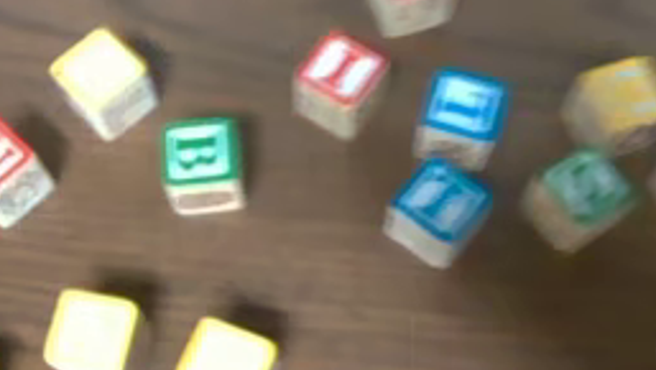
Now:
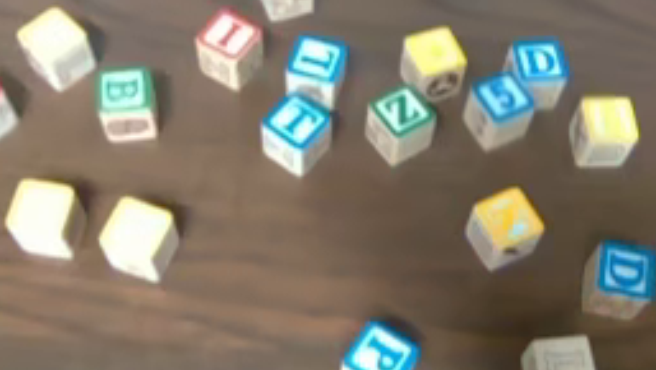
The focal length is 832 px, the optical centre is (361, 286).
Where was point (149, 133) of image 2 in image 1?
[232, 206]
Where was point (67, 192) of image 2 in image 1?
[127, 308]
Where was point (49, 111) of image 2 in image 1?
[95, 168]
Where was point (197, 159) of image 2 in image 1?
[298, 243]
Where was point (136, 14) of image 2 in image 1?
[206, 25]
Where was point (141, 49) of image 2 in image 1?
[215, 77]
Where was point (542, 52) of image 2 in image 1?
out of view
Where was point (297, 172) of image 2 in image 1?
[436, 265]
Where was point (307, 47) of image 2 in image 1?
[449, 87]
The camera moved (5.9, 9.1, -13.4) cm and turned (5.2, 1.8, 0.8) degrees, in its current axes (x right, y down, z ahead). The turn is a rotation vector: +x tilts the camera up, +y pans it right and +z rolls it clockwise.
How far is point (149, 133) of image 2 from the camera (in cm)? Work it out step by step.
Match in image 1: (232, 206)
Lens distortion: small
Corrected for the turn = (232, 206) rotated by (-5.2, -1.8, -0.8) degrees = (205, 284)
Shift in y = 284 - 133 = 151 px
Pixels from centre = 284 - 286 = -2 px
Depth = (focal length × move down - pixels from centre × move ahead) / shift = (832 × 9.1 - (-2) × (-13.4)) / 151 = (7571.2 - 26.8) / 151 = 7544.4 / 151 = 50.0 cm
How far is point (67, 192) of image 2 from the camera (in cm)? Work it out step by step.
Match in image 1: (127, 308)
Lens distortion: small
Corrected for the turn = (127, 308) rotated by (-5.2, -1.8, -0.8) degrees = (98, 388)
Shift in y = 388 - 192 = 196 px
Pixels from centre = 388 - 286 = 102 px
Depth = (focal length × move down - pixels from centre × move ahead) / shift = (832 × 9.1 - 102 × (-13.4)) / 196 = (7571.2 - (-1366.8)) / 196 = 8938 / 196 = 45.6 cm
